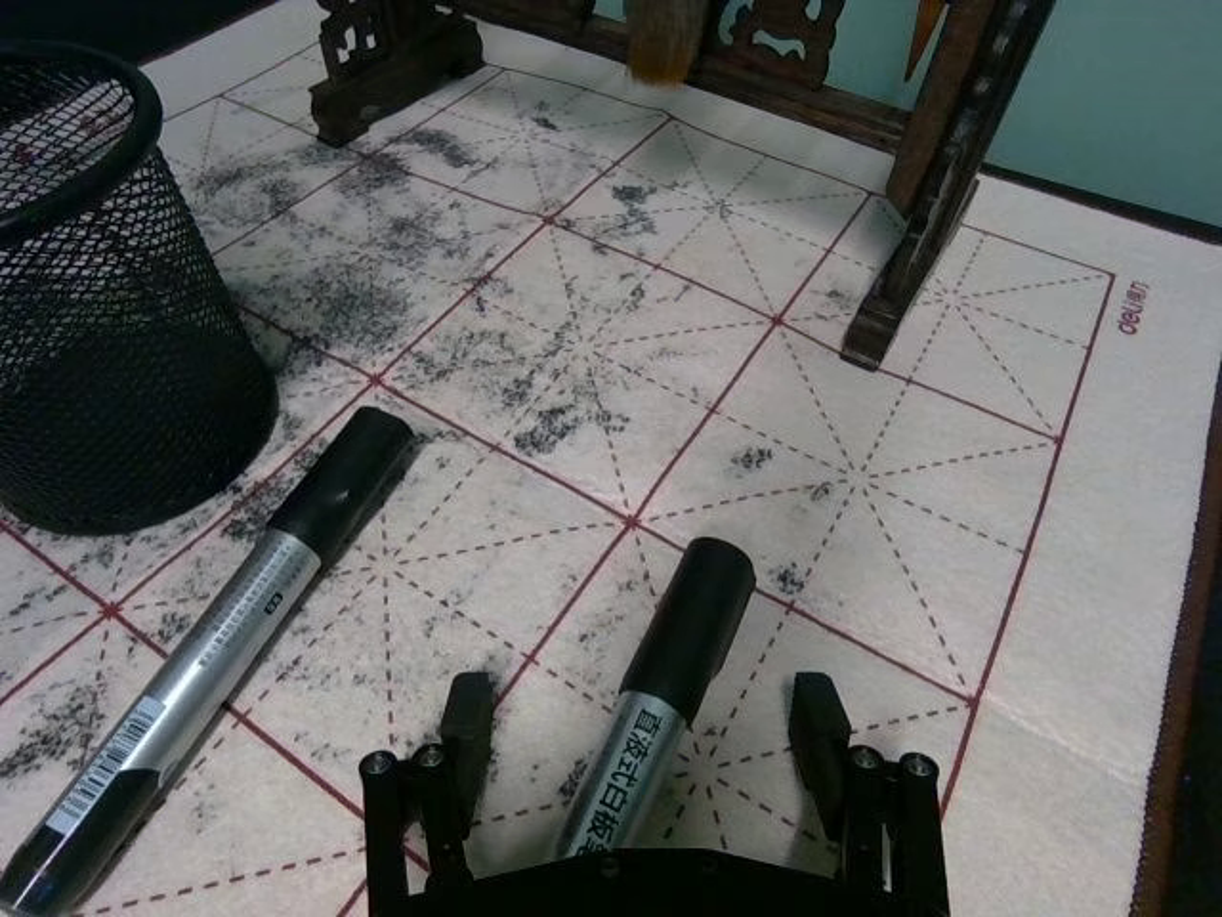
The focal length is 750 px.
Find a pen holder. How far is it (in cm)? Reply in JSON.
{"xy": [107, 287], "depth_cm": 16.5}
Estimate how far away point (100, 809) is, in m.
0.15
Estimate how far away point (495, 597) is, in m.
0.20
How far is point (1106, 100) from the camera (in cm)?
30.8
